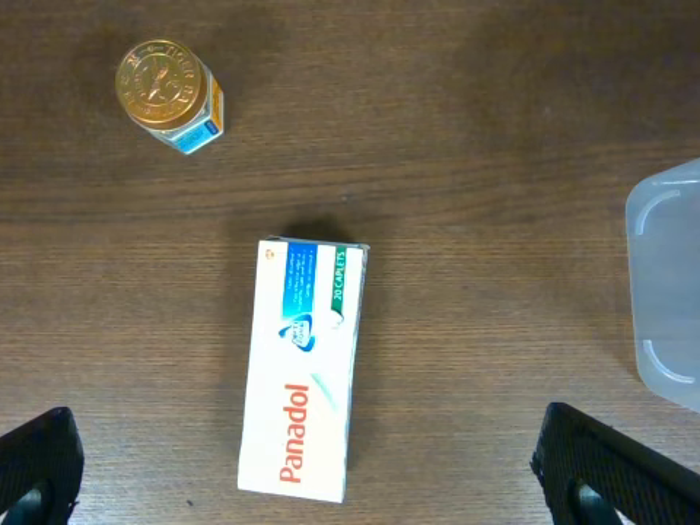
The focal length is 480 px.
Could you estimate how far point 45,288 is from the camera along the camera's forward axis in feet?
0.811

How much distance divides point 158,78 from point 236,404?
0.544ft

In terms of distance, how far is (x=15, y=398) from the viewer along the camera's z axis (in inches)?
9.61

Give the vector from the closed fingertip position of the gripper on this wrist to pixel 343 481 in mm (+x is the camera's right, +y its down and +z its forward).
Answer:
(5, 69, 126)

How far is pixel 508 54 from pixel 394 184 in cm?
9.4

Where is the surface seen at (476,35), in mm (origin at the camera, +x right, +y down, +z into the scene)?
(68, -123, 261)

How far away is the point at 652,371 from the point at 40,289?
0.328 metres

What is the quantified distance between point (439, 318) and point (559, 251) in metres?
0.072

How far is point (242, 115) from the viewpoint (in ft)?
0.837

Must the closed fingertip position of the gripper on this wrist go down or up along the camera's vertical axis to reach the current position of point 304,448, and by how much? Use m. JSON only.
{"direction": "down", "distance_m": 0.053}

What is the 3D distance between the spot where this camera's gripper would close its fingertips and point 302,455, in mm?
137

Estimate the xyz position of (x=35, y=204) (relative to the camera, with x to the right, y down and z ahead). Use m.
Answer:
(-0.175, -0.032, 0.249)

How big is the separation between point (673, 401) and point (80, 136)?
347mm

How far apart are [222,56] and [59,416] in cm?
22.4

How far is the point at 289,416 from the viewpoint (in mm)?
219

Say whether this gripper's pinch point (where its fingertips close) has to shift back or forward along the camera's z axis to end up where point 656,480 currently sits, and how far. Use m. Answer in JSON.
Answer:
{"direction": "back", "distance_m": 0.027}

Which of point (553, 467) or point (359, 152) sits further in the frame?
point (359, 152)

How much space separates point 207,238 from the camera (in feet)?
0.825

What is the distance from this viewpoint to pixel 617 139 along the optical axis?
0.857 feet

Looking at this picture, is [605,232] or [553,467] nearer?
[553,467]

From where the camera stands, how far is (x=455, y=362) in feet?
0.831

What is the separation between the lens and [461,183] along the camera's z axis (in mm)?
257

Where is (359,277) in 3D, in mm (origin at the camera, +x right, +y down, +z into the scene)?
(4, 7, 225)

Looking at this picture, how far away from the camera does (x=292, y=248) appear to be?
223 millimetres

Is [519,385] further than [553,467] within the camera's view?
Yes
